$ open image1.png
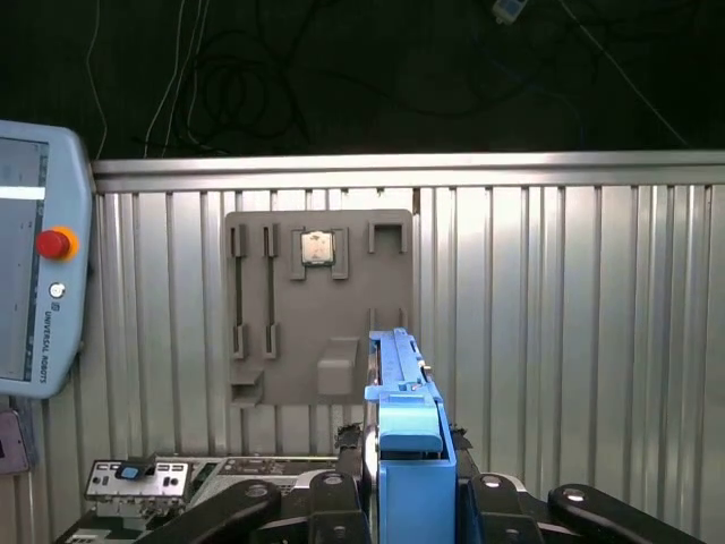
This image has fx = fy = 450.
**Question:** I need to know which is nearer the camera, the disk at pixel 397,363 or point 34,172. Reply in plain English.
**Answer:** The disk at pixel 397,363, by the look of it.

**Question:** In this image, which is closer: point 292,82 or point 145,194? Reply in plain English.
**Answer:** It looks like point 145,194 is nearer.

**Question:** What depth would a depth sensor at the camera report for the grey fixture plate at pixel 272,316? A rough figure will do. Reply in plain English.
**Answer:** Somewhere near 50 cm.

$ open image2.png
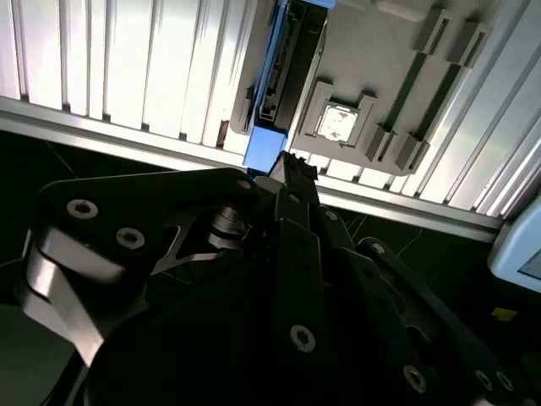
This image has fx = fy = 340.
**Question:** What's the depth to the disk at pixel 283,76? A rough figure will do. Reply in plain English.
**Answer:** Looks like 18 cm.

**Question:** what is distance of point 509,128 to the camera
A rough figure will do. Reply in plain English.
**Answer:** Maybe 36 cm.

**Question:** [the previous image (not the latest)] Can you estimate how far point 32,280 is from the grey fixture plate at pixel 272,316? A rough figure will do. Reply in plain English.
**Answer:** Estimated: 26 cm.

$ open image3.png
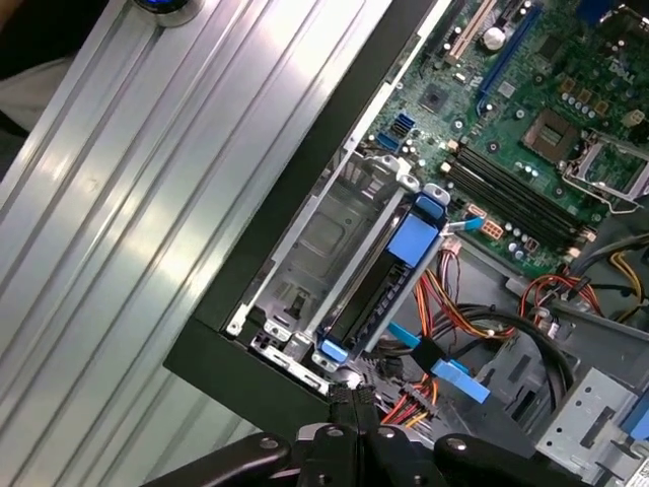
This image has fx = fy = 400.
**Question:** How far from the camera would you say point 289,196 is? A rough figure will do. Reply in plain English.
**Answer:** I'd say 23 cm.

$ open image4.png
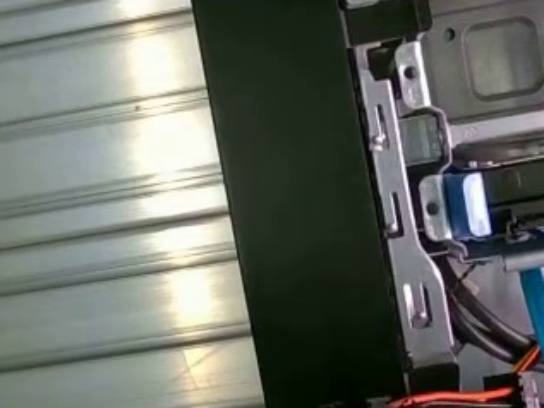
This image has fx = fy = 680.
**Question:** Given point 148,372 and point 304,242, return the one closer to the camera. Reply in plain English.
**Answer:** Going with point 304,242.

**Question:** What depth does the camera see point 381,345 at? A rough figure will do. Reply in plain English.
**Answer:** Roughly 17 cm.

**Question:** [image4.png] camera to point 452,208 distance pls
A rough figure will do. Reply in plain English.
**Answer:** Its depth is about 18 cm.

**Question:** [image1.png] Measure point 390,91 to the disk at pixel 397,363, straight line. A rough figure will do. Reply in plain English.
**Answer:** Roughly 126 cm.

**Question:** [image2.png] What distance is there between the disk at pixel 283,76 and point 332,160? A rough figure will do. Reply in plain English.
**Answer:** ~20 cm

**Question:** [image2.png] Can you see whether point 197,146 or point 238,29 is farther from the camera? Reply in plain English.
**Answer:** It's point 197,146.

